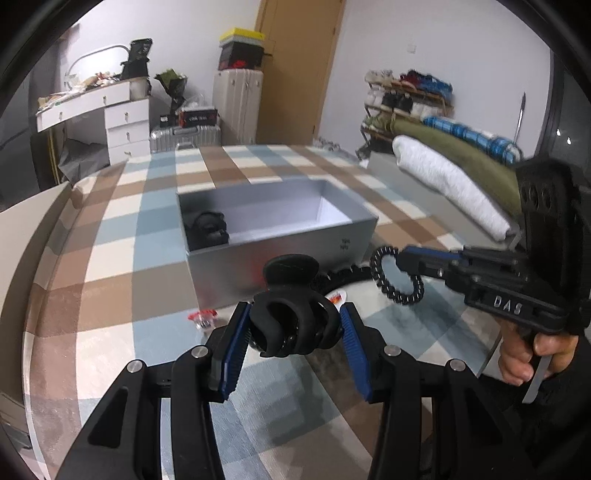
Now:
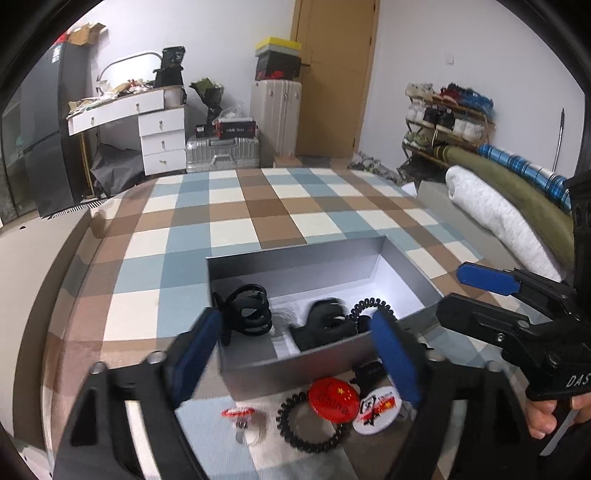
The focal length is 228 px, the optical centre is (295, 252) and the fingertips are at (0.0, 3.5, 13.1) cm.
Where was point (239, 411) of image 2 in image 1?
[203, 313]
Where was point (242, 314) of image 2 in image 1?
[203, 229]
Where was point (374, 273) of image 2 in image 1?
[319, 215]
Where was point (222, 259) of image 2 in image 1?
[189, 196]
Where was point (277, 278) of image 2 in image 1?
[234, 214]
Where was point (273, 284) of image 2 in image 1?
[231, 219]
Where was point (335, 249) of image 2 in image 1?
[282, 189]
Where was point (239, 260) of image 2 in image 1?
[203, 197]
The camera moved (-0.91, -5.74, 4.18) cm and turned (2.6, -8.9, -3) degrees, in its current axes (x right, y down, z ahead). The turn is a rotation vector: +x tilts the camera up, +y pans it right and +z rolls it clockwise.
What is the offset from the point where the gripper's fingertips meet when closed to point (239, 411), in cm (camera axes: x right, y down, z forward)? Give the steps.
In image 1: (203, 313)
Lens distortion: too large to triangulate
Estimated depth ≈ 12.2 cm
Right of the camera ≈ -3.8 cm
Down from the camera ≈ 10.7 cm
Offset = (right, down, depth) − fingertips = (-3.8, 10.7, 12.2) − (0.0, 3.5, 13.1) = (-3.8, 7.2, -0.9) cm
Between the fingers? no
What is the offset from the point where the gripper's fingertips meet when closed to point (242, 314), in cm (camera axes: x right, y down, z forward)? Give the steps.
In image 1: (203, 229)
Lens distortion: small
Without the rotation = (203, 229) rotated by (-2.6, 8.9, 3) degrees = (243, 237)
Parallax in y = 237 − 314 = -77 px
Pixels from centre = 237 − 252 = -15 px
Depth = (focal length × move down − pixels from centre × move ahead) ÷ parallax = (228 × (-5.74) − (-15) × 4.18) ÷ (-77) = (-1308.72 − (-62.7)) ÷ (-77) = -1246.02 ÷ (-77) = 16.2 cm
Right of the camera ≈ -4.0 cm
Down from the camera ≈ 4.6 cm
Offset = (right, down, depth) − fingertips = (-4.0, 4.6, 16.2) − (0.0, 3.5, 13.1) = (-4.0, 1.1, 3.1) cm
Between the fingers? no
